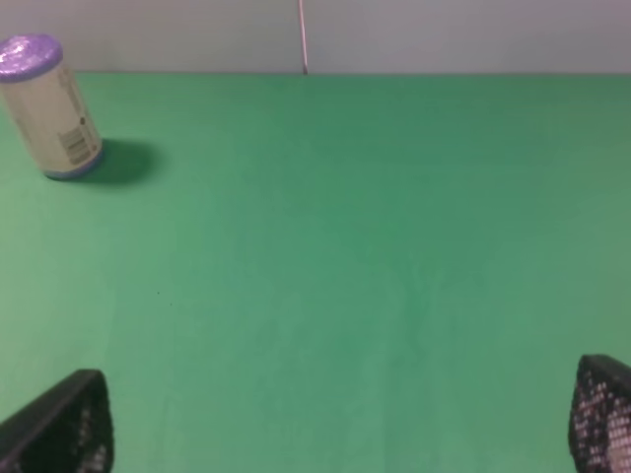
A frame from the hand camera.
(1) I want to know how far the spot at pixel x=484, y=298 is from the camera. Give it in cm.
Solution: That's 44.4 cm.
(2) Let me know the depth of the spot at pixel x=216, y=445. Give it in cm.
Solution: Roughly 38.0 cm from the viewpoint.
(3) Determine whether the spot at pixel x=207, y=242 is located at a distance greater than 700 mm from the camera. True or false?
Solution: false
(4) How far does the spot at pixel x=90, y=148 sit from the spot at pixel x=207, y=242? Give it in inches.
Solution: Looks like 6.5 in.
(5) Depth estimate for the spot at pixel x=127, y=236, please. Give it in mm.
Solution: 515 mm.
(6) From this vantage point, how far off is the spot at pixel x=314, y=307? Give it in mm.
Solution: Roughly 448 mm from the viewpoint.
